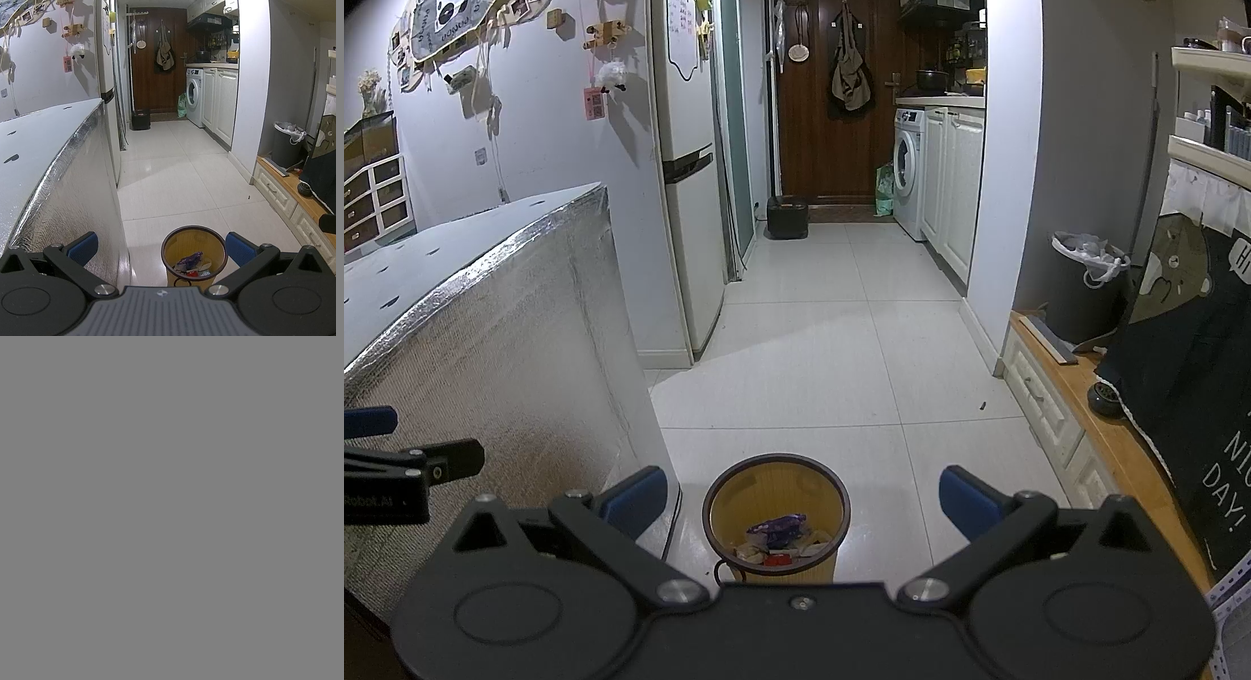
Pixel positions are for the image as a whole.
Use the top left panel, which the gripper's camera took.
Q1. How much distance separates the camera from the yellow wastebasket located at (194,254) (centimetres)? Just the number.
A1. 71.6

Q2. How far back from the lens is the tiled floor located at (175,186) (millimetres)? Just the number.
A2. 1451

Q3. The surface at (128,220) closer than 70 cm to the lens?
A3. No.

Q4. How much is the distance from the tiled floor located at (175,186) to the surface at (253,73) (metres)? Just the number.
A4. 1.071

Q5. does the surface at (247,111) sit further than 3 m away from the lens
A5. No.

